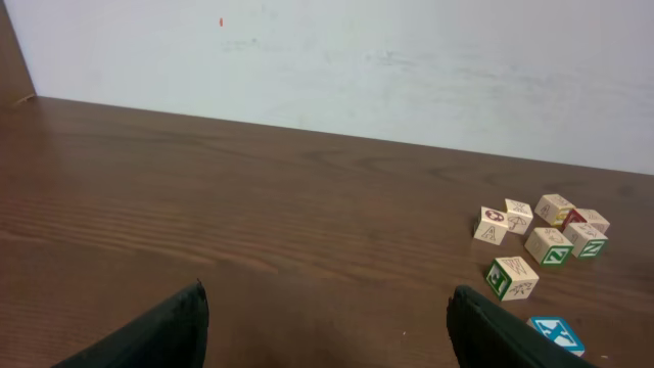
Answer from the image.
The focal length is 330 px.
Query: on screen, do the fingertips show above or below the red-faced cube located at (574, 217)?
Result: below
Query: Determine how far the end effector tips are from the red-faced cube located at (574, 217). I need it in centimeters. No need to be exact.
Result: 45 centimeters
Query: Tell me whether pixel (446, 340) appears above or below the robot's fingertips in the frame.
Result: below
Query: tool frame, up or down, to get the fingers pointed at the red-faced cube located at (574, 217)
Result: down
